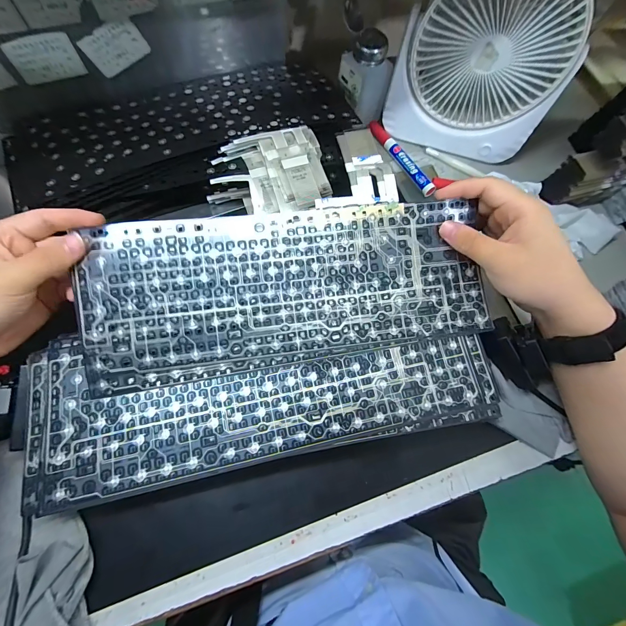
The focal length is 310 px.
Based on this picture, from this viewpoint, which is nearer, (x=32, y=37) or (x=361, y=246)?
(x=361, y=246)

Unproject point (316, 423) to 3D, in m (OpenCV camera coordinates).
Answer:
(0.002, 0.090, 0.253)

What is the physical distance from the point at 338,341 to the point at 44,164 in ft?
1.184

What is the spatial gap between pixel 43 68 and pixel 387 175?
37.5 cm

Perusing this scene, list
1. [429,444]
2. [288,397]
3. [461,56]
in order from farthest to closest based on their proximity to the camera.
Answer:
1. [461,56]
2. [429,444]
3. [288,397]

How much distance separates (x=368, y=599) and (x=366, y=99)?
21.42 inches

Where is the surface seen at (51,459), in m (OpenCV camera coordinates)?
(-0.196, 0.110, 0.233)

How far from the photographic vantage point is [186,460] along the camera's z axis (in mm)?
238

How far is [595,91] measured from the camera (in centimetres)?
52.2

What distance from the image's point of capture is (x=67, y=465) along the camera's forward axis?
9.13 inches

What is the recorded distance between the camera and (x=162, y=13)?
35.7cm

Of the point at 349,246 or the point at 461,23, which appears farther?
the point at 461,23

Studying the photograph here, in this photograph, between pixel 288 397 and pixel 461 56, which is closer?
pixel 288 397

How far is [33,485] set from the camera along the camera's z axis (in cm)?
23.1

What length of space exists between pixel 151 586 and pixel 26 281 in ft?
0.824

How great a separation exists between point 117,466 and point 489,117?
1.787 feet

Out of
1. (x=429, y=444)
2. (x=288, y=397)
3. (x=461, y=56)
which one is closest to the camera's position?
(x=288, y=397)

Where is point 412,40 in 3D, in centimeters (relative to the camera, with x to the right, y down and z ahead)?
(11.3, -30.8, 35.0)

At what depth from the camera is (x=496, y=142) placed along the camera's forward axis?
1.362 ft

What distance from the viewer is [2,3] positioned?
274mm

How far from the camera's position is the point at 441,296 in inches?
11.06

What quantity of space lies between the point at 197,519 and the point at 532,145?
0.663 meters

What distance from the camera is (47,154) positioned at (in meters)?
0.333
